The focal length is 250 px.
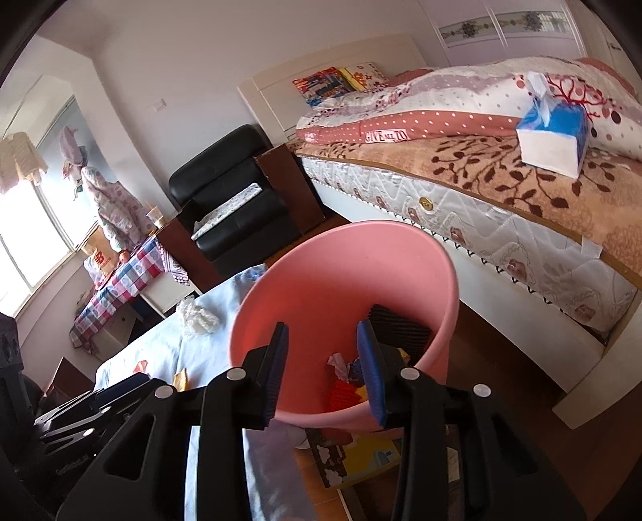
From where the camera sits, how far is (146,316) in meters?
1.80

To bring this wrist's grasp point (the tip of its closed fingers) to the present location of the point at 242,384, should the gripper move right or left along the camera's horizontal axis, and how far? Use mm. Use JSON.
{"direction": "left", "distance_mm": 28}

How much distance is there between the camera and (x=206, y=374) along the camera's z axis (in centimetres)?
26.5

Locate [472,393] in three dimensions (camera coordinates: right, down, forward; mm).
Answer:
(51, 44, 64)

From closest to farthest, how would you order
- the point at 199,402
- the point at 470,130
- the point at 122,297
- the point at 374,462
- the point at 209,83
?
the point at 199,402 < the point at 374,462 < the point at 470,130 < the point at 122,297 < the point at 209,83

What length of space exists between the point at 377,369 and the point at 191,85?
88.53 inches

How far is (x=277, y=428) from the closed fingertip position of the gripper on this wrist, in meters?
0.13

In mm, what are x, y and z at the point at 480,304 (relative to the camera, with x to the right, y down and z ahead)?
(384, 98, 508)

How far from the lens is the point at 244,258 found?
1.42m

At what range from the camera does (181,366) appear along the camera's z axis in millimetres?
297

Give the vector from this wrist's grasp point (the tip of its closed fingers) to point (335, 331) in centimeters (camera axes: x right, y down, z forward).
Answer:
(1.9, 6.4, 23.3)

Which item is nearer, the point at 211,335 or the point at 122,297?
the point at 211,335

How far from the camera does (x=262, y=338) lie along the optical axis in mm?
270

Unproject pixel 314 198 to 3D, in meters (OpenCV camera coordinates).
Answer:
(-0.047, -0.390, 1.427)

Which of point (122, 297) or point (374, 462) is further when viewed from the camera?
point (122, 297)

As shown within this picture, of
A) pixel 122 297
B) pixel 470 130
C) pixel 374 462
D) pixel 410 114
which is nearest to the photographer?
pixel 374 462

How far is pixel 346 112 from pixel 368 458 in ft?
3.85

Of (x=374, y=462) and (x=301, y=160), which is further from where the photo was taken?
(x=301, y=160)

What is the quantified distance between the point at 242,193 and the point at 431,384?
1563 mm

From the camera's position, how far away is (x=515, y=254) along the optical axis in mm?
325

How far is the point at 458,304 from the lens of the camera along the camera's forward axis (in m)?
0.15

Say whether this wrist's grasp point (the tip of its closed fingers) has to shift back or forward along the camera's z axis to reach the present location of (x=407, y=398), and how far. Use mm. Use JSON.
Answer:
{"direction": "back", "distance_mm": 60}

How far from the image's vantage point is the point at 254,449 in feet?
0.51

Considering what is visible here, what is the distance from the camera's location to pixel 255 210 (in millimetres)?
1315

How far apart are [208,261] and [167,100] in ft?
4.72

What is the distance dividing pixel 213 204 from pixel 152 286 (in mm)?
723

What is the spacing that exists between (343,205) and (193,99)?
157.7cm
